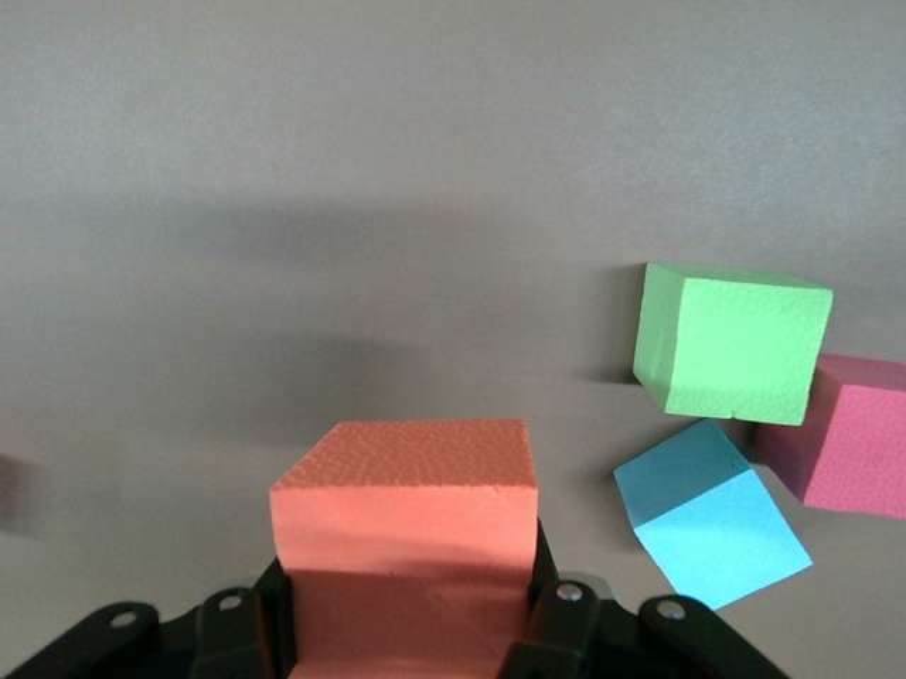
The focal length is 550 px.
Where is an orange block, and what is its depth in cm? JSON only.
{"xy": [404, 517], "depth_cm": 11.8}
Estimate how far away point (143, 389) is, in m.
0.333
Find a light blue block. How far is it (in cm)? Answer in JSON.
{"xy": [707, 514], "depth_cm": 25.2}
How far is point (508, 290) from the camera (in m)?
0.292
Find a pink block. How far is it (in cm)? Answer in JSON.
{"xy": [852, 434], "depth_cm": 23.2}
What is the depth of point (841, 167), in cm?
25.8
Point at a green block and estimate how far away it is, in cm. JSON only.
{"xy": [728, 341], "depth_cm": 22.8}
